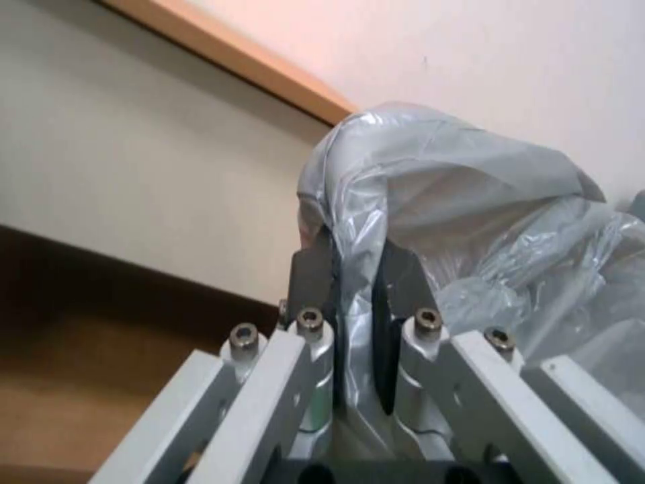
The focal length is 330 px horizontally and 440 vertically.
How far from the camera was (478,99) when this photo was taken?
2.132 feet

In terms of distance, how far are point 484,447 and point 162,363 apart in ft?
1.777

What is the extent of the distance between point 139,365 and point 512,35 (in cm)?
79.0

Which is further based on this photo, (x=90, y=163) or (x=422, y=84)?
(x=422, y=84)

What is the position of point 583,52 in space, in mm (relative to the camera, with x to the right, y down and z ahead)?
(539, -292, 664)

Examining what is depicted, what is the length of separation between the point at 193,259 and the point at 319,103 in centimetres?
15.2

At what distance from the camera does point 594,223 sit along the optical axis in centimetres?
16.2

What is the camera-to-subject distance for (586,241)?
0.538ft

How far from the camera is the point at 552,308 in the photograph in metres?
0.164

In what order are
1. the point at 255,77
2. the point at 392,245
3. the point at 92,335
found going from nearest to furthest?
the point at 392,245, the point at 255,77, the point at 92,335

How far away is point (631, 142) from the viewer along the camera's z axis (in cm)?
76.3

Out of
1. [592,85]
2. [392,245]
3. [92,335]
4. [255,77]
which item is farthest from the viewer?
[592,85]

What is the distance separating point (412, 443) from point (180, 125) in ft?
0.766

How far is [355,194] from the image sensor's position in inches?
4.97

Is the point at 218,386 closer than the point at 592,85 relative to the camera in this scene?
Yes

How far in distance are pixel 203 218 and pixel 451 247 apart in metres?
0.206

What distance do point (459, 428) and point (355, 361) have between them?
3.7 centimetres

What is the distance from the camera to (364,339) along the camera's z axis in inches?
4.43

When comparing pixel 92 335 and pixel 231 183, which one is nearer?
pixel 231 183

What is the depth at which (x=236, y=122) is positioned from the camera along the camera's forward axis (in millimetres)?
258

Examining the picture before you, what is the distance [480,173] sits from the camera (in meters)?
0.145

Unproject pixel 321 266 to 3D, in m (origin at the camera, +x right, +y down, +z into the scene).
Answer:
(0.000, 0.007, 0.116)

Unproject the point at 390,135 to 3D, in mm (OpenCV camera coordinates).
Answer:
(28, -33, 136)
